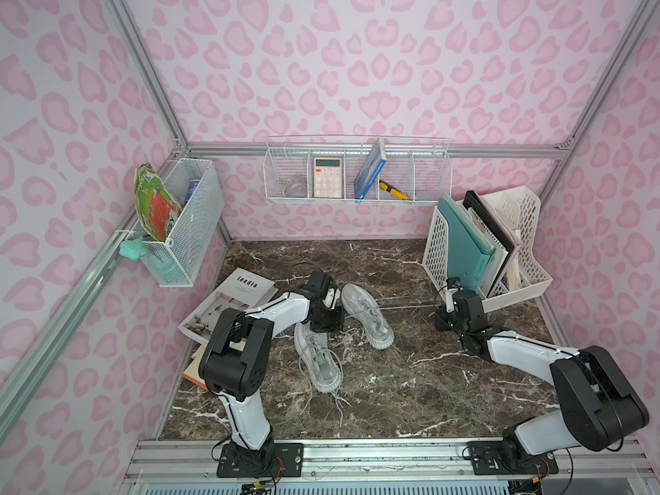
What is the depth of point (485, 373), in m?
0.887
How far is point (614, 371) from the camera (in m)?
0.468
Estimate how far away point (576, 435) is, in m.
0.468
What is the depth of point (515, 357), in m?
0.592
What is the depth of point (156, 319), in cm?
86.8
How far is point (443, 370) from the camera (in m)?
0.896
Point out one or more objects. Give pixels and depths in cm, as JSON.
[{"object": "black clipboard folder", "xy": [472, 200], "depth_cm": 91.0}, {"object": "white wire side basket", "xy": [177, 261], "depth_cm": 74.5}, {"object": "green red snack bag", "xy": [156, 207], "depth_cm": 76.6}, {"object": "blue book in shelf", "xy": [371, 168], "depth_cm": 90.3}, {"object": "clear glass bowl", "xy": [295, 190], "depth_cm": 95.8}, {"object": "white pink calculator", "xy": [327, 172], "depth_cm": 96.4}]
